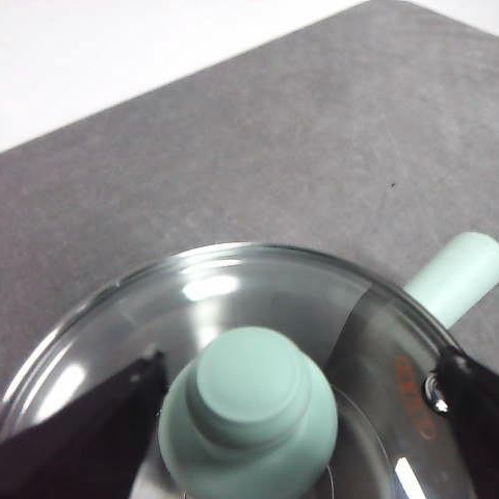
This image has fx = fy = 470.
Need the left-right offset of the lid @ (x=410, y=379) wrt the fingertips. 36 mm right
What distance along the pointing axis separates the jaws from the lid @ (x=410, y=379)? 33 mm
